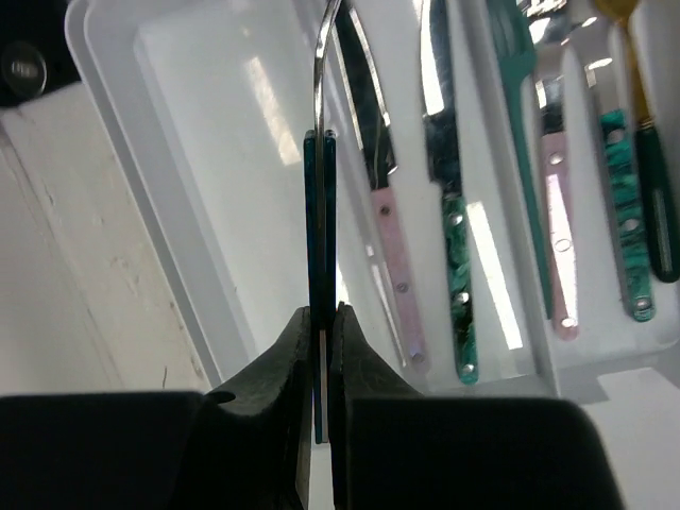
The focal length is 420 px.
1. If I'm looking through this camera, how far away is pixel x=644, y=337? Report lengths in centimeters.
23.7 centimeters
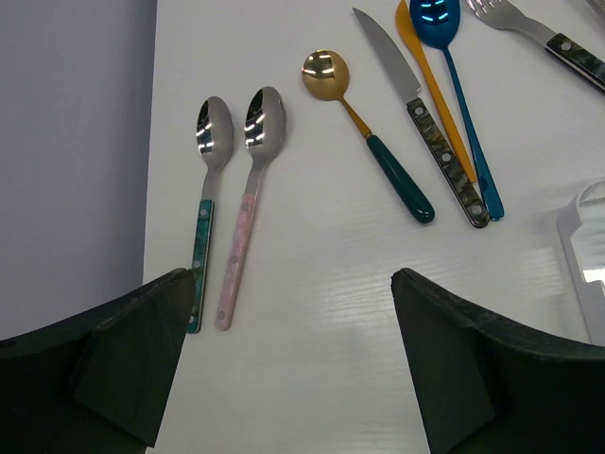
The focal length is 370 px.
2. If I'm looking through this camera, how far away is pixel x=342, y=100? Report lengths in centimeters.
32.4 centimeters
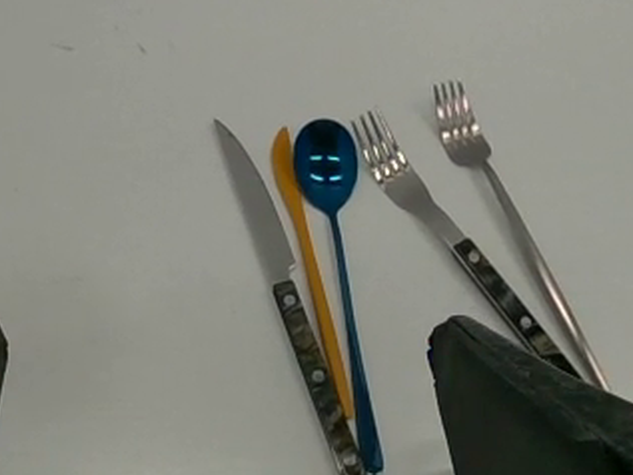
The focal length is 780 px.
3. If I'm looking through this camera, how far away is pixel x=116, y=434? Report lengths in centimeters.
39.9 centimeters
